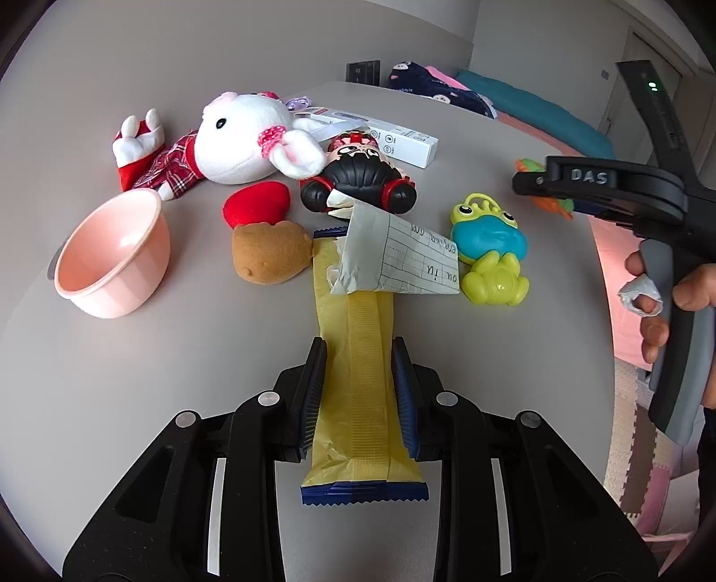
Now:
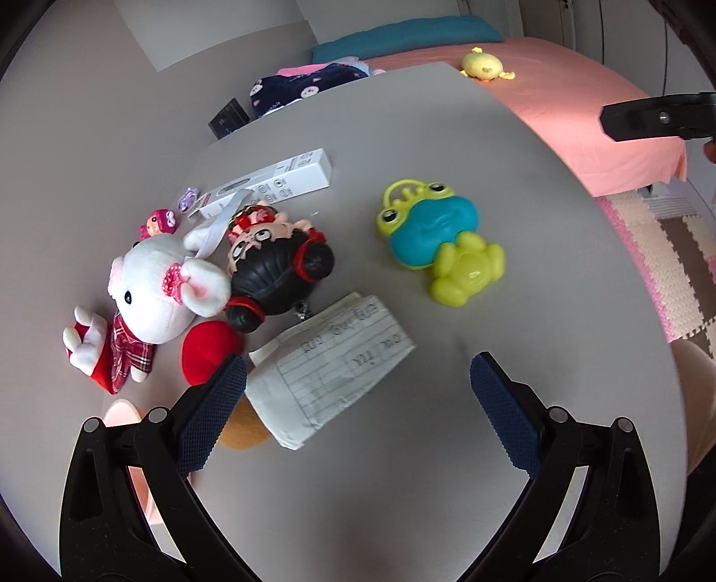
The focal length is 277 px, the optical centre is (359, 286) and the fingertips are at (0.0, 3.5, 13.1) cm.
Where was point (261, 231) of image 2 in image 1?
[371, 149]
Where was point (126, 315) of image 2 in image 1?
[204, 136]
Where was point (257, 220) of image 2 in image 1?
[368, 143]
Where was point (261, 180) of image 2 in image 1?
[377, 127]
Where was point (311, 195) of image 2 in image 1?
[406, 165]
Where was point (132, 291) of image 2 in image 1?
[229, 121]
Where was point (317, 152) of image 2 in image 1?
[434, 139]
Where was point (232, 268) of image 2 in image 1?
[334, 158]
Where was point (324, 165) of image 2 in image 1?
[431, 151]
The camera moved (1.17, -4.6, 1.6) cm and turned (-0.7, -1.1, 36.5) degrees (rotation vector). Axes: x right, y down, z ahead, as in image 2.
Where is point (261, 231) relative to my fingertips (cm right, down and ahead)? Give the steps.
Match in image 1: (371, 149)
Lens distortion: too large to triangulate
Estimated depth: about 14.1 cm
Right of the camera: about -5.3 cm
Down from the camera: about -3.0 cm
From the fingertips = (right, down, depth) - fingertips = (-5.3, -3.0, 14.1) - (0.0, 3.5, 13.1) = (-5.3, -6.5, 1.0) cm
If I closed now, would that point be between the fingertips? no
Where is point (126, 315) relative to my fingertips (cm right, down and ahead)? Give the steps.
Match in image 1: (204, 136)
Lens distortion: too large to triangulate
Estimated depth: about 14.6 cm
Right of the camera: about -16.8 cm
Down from the camera: about 2.1 cm
From the fingertips = (right, down, depth) - fingertips = (-16.8, 2.1, 14.6) - (0.0, 3.5, 13.1) = (-16.8, -1.4, 1.5) cm
If I closed now, would that point be between the fingertips? no
